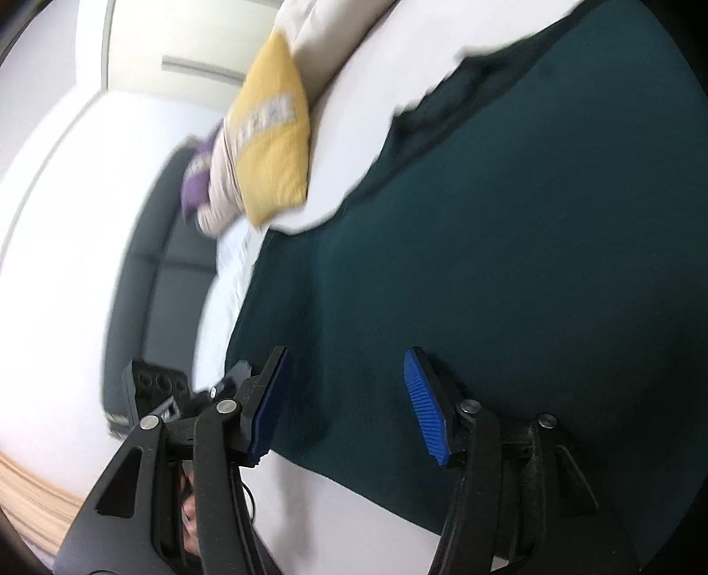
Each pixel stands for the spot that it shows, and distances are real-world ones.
How much is the distance from point [186, 324] to point [161, 320]?
0.16 metres
Where along the depth axis is point [215, 372], counting from the camera?
0.92 metres
Measure point [215, 372] to point [154, 306], straight line.
0.73 metres
What distance is point [238, 76] from the camera at?
1.64 metres
the depth at point [186, 324]?
1.34 metres
